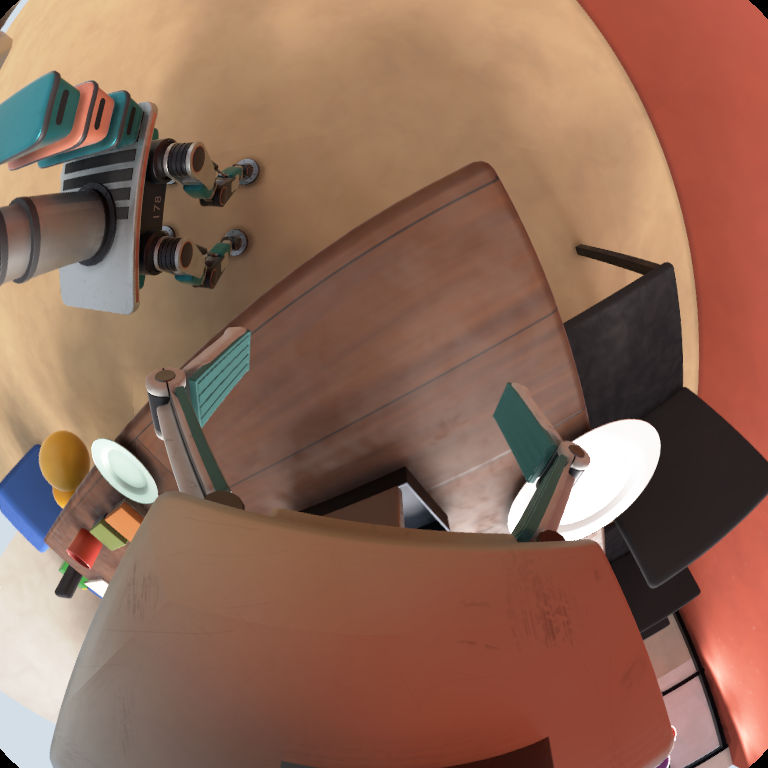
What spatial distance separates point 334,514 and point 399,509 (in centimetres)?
9.7

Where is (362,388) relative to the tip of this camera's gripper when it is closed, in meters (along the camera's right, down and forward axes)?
(-0.021, 0.010, 0.171)

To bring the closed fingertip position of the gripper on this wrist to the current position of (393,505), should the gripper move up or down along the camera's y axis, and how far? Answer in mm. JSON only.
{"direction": "down", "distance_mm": 141}

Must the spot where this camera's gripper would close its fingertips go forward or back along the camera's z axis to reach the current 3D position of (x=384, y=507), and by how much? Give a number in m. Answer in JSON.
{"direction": "forward", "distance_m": 0.171}

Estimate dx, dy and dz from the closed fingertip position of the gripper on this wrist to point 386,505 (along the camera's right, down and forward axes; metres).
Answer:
(0.005, 0.143, 0.172)

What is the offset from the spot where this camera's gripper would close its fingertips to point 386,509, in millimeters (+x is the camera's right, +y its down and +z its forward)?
(5, 146, 167)

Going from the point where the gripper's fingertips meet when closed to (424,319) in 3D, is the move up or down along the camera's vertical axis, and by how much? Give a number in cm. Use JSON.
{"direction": "up", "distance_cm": 5.8}

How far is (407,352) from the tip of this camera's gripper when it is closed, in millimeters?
155

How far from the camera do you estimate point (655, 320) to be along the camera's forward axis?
24.87 inches

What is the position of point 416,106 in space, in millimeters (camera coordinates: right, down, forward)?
(108, -919, 773)

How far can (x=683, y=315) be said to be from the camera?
1101mm

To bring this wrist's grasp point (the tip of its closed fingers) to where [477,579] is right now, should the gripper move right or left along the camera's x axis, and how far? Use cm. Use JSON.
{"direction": "right", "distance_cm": 1.8}

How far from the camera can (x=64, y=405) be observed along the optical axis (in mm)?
1327

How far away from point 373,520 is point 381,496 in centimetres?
3.4

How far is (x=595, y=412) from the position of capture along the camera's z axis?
0.769 meters

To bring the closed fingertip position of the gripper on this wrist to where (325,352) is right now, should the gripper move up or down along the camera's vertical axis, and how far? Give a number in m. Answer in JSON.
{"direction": "up", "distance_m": 0.027}

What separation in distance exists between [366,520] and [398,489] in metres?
0.052

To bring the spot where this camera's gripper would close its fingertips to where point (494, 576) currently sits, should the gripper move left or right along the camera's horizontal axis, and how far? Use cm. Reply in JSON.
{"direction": "right", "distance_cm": 2.2}

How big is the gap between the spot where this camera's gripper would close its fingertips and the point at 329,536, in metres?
0.127

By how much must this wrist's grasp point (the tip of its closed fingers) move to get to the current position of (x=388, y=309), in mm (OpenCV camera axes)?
(7, -66, 129)
